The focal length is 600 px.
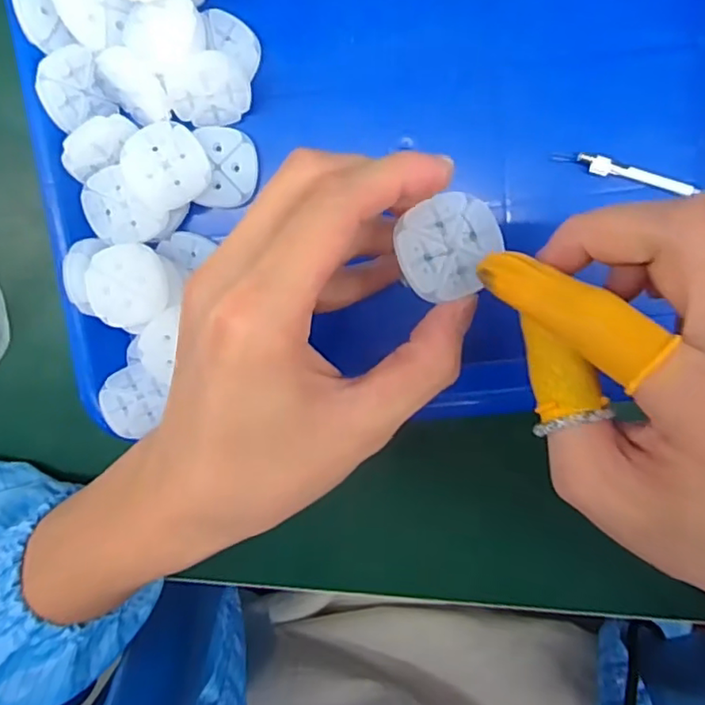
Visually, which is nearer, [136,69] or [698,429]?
[698,429]

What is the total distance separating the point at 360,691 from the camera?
1.120ft

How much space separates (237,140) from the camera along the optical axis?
275 millimetres

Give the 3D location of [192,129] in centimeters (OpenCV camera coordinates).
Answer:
(-7.3, -10.2, 27.2)

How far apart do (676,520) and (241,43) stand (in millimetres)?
256

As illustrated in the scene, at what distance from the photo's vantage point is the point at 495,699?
34.4 centimetres

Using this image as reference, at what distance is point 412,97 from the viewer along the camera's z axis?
0.276 m

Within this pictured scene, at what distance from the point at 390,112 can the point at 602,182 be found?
0.337 feet

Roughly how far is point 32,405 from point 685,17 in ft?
1.213

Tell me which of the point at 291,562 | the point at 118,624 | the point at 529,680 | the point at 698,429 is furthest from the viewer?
the point at 291,562

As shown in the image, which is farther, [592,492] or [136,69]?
[136,69]

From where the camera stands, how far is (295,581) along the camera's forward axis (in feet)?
1.285

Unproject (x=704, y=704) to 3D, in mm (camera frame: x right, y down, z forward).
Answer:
(190, 190, 322)

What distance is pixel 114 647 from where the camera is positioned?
11.37 inches

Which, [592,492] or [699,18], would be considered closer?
[592,492]

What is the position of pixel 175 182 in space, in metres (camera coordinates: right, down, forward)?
(-0.079, -0.076, 0.267)

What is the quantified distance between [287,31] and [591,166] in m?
0.152

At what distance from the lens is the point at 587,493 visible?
0.623 feet

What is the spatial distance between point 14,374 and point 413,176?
0.830 feet

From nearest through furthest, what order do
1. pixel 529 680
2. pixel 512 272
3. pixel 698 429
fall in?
pixel 698 429 < pixel 512 272 < pixel 529 680

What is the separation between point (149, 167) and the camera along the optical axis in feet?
0.867

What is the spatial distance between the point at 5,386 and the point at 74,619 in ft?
0.445

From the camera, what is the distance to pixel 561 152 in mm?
275
